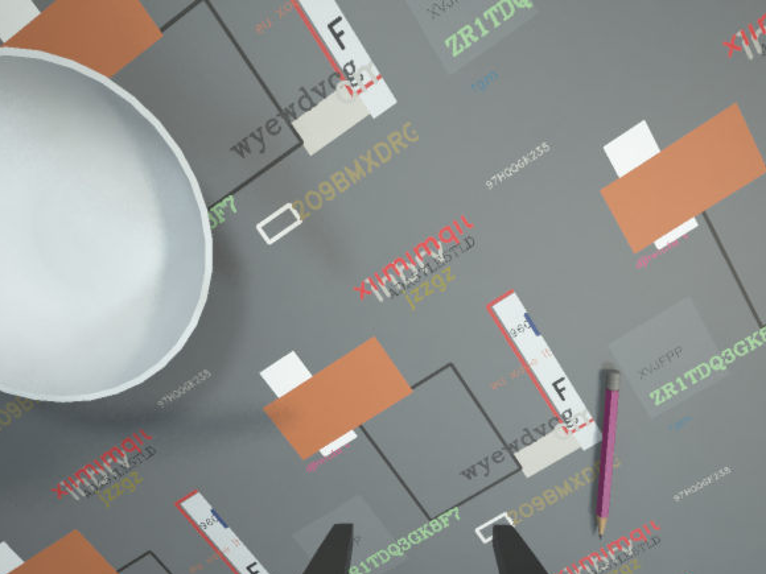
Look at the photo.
As shown by the wrist cam, the gripper reaches the bowl at 83,232 in aim by moving up.
The pencil at 608,447 sits 15.2 cm from the gripper's fingertips.
Before approaching the point at 630,107, the arm must first move 10.7 cm right and 15.5 cm up.
The side of the gripper that the bowl at 83,232 is on is the left.
Looking through the camera, the bowl at 83,232 is about 24.0 cm away.
The Euclidean distance from the gripper fingertips to the point at 703,475 is 20.9 cm.
Measured left/right from the fingertips, the point at 678,478 sits 15.7 cm right.
